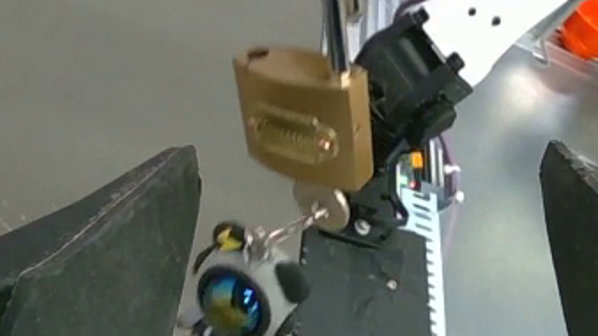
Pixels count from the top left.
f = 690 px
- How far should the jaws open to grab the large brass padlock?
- 28mm
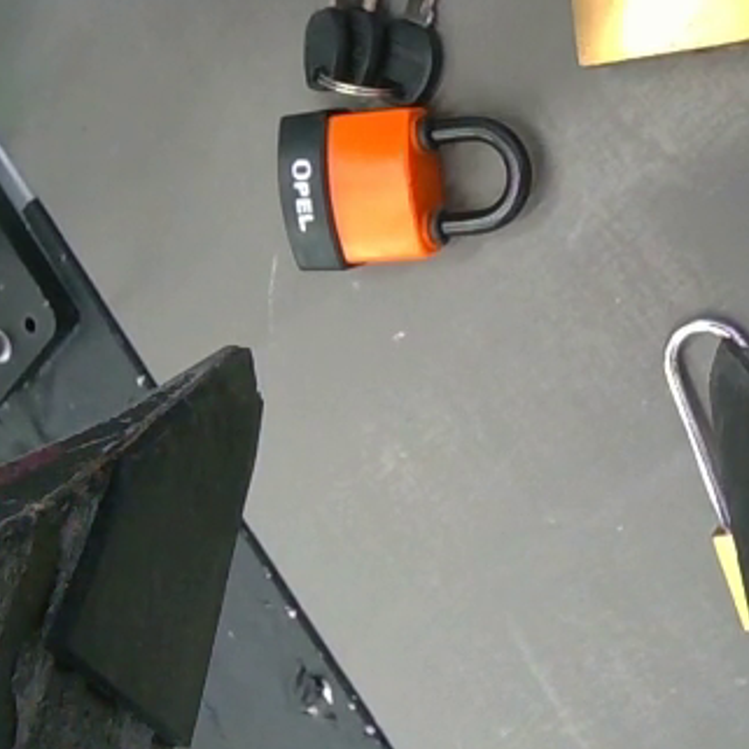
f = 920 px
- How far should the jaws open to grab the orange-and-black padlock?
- 42mm
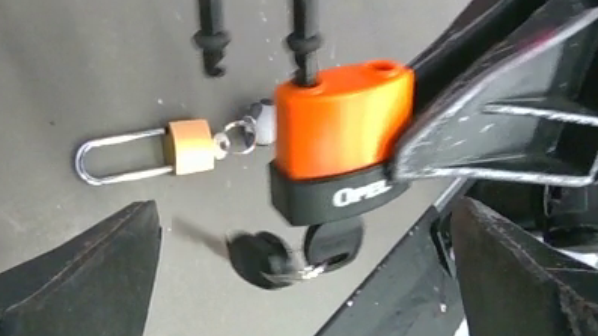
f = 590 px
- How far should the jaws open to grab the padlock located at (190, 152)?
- 26mm
